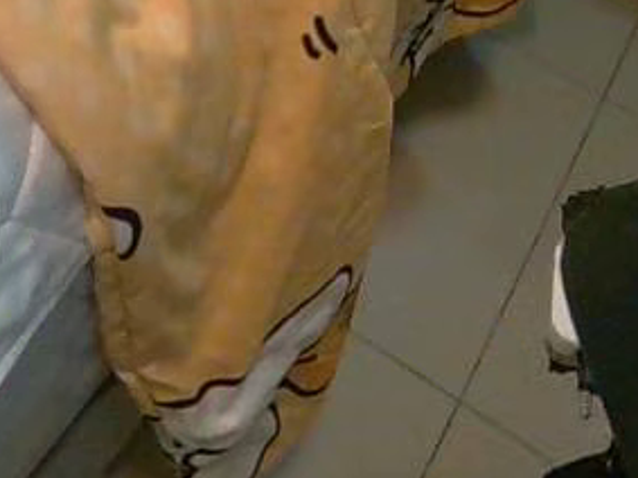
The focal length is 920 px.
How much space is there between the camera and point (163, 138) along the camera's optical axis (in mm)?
376

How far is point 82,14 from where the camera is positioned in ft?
1.114

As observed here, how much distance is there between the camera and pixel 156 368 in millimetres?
504

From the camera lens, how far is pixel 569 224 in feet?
0.350

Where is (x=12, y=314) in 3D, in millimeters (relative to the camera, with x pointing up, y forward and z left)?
(-30, 352, 120)

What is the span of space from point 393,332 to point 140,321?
56.0cm

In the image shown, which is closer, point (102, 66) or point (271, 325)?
point (102, 66)

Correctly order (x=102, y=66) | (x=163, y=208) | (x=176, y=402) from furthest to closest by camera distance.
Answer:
(x=176, y=402), (x=163, y=208), (x=102, y=66)

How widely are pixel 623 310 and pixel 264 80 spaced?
14.56 inches

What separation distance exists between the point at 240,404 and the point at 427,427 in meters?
0.417

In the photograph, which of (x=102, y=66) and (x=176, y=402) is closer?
(x=102, y=66)

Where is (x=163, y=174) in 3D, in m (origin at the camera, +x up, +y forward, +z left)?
(0.027, 0.387, 0.066)

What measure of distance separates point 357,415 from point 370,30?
0.520 meters

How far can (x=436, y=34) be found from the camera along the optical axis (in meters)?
0.844

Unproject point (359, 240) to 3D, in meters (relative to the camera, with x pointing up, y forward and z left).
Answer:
(0.000, 0.606, -0.025)

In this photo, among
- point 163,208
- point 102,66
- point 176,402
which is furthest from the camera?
point 176,402

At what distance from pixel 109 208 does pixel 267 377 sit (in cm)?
24.2

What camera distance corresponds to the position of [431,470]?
0.929 meters

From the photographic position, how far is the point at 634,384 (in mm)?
92

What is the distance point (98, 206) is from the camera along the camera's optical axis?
0.362m

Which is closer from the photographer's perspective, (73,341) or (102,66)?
(102,66)

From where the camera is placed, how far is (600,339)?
0.098 meters

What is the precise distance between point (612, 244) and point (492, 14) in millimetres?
912
